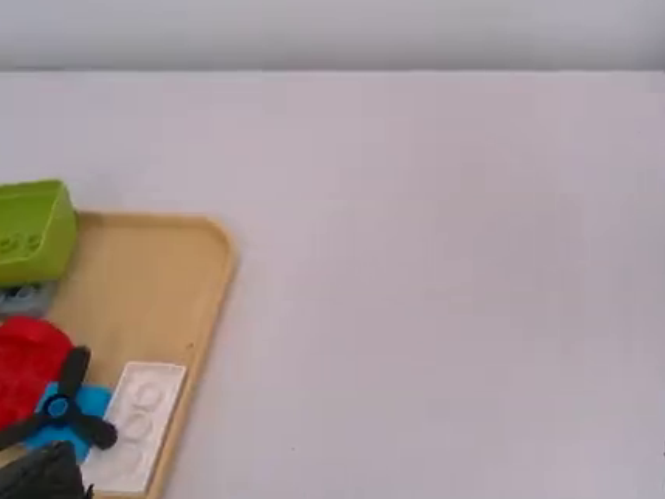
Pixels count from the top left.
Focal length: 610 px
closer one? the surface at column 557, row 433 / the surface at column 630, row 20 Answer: The surface at column 557, row 433.
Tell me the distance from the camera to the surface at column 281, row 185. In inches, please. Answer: About 16.4 inches.
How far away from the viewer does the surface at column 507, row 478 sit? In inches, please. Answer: About 10.8 inches.
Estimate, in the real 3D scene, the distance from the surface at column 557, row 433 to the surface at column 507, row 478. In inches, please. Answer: About 1.3 inches.
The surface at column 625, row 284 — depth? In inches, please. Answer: About 13.2 inches.
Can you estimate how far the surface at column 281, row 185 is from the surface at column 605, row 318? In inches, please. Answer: About 8.8 inches.
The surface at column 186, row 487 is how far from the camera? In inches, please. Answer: About 11.3 inches.
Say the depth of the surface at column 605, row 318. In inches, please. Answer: About 12.7 inches.
